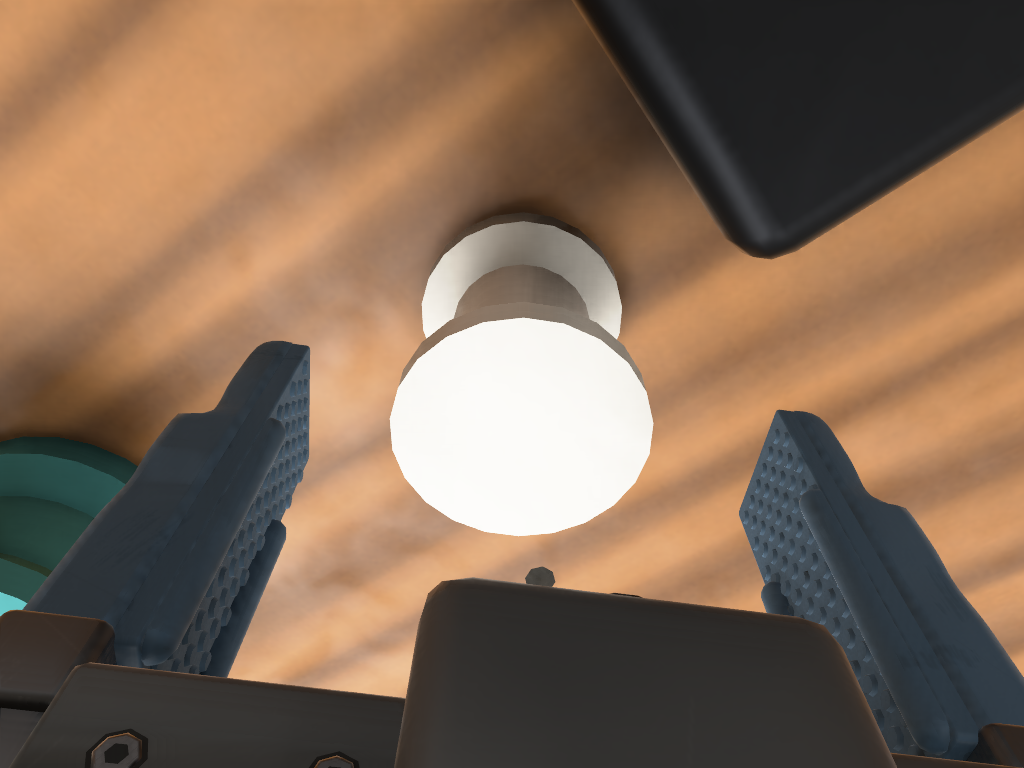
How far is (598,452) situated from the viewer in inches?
6.81

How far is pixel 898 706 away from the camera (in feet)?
0.31

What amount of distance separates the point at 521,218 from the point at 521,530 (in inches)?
3.42

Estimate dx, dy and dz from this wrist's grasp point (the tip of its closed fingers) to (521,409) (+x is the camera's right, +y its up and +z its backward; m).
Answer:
(-0.003, 0.005, -0.009)

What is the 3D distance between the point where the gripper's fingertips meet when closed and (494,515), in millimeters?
35

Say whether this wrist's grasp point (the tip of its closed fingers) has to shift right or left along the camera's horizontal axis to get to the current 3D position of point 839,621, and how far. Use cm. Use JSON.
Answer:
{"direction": "right", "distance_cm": 4.6}

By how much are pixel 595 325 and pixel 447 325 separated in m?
0.03

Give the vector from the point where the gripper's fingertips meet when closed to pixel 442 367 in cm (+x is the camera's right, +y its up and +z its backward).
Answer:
(-2.0, 1.4, -0.4)

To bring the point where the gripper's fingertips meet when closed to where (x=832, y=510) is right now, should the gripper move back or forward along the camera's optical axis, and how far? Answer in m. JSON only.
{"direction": "back", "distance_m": 0.033}

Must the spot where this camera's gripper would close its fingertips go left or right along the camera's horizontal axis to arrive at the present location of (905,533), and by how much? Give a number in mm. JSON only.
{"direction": "right", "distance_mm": 58}

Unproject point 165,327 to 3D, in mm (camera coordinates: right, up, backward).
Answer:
(-109, 18, -236)

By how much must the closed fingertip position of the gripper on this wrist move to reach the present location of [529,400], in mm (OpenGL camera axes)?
(-1, 7, -8)

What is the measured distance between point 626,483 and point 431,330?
80 mm

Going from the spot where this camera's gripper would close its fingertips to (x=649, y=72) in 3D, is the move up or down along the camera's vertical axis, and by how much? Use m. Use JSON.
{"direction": "up", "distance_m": 0.076}

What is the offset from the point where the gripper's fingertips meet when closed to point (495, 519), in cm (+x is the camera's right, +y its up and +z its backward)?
(-0.9, -2.3, -2.6)

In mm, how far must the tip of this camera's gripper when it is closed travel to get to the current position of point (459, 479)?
29

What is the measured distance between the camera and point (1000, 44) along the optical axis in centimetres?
15.1

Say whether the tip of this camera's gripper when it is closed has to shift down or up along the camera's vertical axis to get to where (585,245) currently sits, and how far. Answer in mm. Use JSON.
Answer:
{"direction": "up", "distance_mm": 50}

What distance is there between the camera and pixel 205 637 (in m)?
0.10

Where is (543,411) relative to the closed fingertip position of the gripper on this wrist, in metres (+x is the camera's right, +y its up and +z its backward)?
(0.002, 0.004, -0.010)
